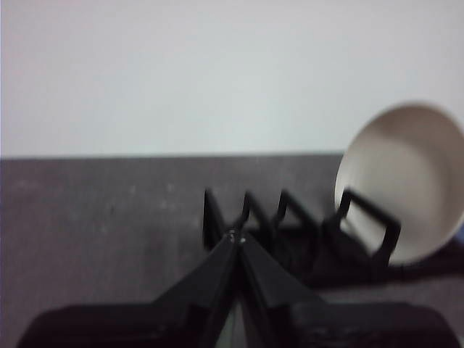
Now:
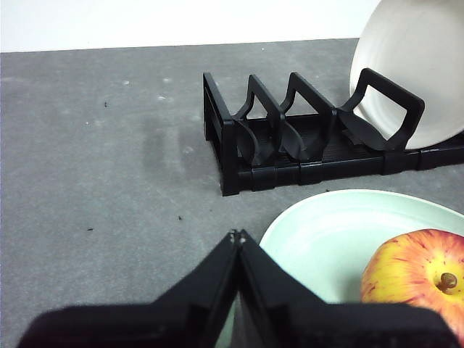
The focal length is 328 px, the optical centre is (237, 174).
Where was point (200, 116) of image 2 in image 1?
[199, 224]
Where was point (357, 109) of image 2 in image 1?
[343, 223]
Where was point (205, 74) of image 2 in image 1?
[206, 191]
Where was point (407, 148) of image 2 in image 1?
[390, 263]
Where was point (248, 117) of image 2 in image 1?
[243, 225]
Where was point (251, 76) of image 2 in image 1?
[247, 193]
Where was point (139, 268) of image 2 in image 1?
out of view
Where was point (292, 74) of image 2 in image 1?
[283, 191]
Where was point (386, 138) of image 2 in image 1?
[370, 254]
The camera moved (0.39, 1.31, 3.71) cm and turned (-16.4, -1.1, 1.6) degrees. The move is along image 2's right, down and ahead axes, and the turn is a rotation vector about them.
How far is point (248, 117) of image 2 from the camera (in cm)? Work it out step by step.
In image 1: (243, 225)
Lens distortion: small
Without the rotation = (243, 225) rotated by (16.4, 1.1, -1.6) degrees = (249, 130)
Parallax in y = 130 - 117 = 13 px
Pixels from centre = 130 - 174 = -44 px
Depth = (focal length * move down - pixels from centre * move ahead) / parallax = (328 * 1.31 - (-44) * 3.71) / 13 = (429.68 - (-163.24)) / 13 = 592.92 / 13 = 45.6 cm
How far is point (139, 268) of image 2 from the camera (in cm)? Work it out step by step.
In image 1: out of view, so can't triangulate
Depth: about 24.3 cm
